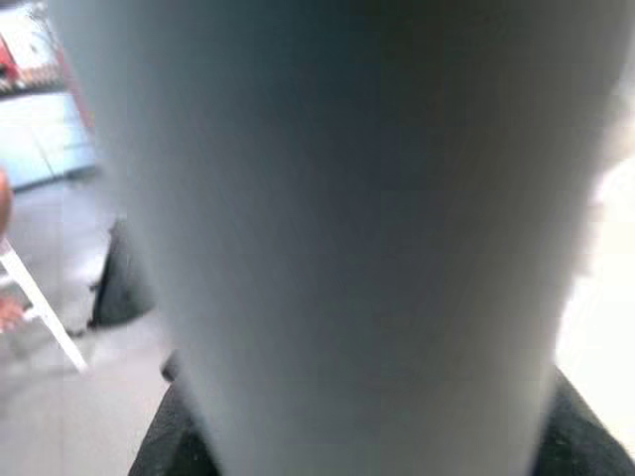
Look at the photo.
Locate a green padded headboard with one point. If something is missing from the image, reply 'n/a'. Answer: n/a
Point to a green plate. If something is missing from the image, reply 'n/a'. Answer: n/a
